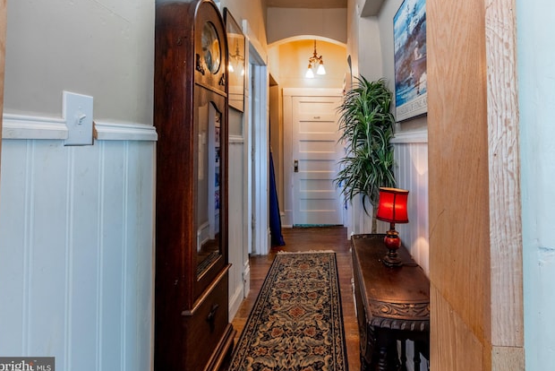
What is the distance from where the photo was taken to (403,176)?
1978mm

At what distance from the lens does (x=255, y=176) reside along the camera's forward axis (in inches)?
154

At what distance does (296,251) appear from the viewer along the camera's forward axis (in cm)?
411

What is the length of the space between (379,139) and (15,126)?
2035 mm

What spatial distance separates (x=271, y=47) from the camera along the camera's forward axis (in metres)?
4.57

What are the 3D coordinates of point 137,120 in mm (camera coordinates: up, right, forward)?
(238, -514, 1135)

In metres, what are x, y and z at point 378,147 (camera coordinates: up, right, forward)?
(0.27, 0.71, 2.19)

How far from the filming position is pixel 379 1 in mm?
2314

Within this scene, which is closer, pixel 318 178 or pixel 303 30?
pixel 303 30

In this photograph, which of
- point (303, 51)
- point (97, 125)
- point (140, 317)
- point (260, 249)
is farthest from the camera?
point (303, 51)

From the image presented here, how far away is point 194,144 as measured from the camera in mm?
1334

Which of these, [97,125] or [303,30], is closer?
[97,125]

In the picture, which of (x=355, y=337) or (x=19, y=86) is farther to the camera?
(x=355, y=337)

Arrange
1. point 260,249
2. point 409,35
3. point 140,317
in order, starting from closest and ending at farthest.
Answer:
1. point 140,317
2. point 409,35
3. point 260,249

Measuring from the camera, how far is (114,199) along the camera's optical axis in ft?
3.26

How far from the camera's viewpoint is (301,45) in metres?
5.53

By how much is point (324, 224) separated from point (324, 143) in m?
1.48

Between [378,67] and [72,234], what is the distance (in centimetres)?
246

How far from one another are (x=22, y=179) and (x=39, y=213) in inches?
3.5

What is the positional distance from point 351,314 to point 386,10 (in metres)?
2.31

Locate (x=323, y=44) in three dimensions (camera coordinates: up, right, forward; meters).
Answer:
(2.51, 0.82, 5.50)

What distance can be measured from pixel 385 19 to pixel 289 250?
2883 millimetres

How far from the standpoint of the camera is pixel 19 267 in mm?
663
